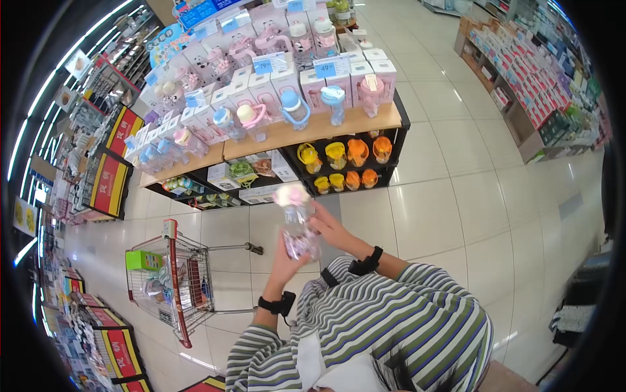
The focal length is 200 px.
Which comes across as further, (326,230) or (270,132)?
(270,132)

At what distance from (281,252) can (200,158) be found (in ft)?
2.603

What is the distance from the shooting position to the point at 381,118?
830 mm

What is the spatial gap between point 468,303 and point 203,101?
103.3 centimetres

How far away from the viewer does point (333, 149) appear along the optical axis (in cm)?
105.4

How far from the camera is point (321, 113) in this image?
2.790ft

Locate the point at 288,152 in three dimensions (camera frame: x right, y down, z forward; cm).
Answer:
(-12.0, -18.1, 95.9)

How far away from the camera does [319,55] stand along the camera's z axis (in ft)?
2.733

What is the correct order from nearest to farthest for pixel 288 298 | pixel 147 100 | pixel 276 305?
pixel 276 305 < pixel 288 298 < pixel 147 100

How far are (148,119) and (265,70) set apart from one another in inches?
45.24

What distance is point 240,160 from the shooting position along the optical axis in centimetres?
120.4

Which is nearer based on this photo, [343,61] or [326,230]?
[326,230]

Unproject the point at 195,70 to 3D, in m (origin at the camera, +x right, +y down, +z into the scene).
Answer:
(-0.625, -0.633, 0.794)

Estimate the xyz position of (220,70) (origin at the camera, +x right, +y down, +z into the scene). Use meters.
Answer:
(-0.437, -0.562, 0.746)

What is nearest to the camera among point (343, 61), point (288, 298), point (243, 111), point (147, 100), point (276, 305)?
point (276, 305)

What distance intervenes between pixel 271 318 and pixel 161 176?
1.146 metres

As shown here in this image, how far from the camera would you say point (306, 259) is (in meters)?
0.433

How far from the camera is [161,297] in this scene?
0.956 metres

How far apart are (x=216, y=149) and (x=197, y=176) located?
26.4 cm

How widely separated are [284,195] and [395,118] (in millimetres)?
642

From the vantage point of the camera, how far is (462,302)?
0.592 ft

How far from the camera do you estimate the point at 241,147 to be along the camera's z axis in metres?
0.906
